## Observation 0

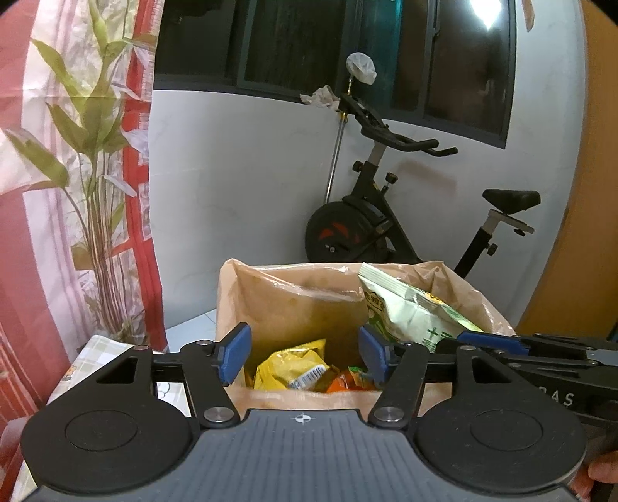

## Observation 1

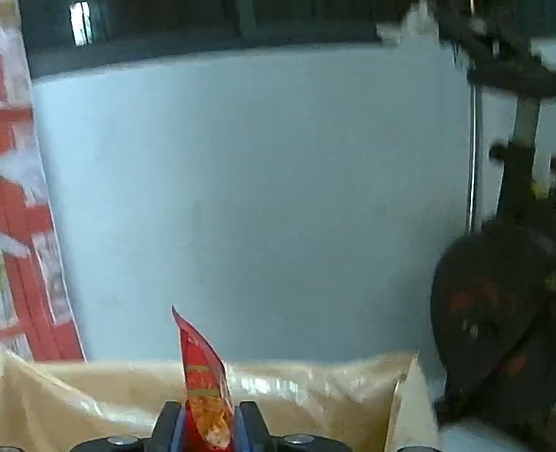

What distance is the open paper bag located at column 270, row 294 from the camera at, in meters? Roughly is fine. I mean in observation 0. 0.33
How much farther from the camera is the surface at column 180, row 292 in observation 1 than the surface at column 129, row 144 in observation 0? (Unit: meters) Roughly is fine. 0.69
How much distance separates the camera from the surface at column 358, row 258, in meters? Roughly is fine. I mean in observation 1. 1.38
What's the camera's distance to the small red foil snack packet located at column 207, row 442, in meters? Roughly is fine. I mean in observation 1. 0.11
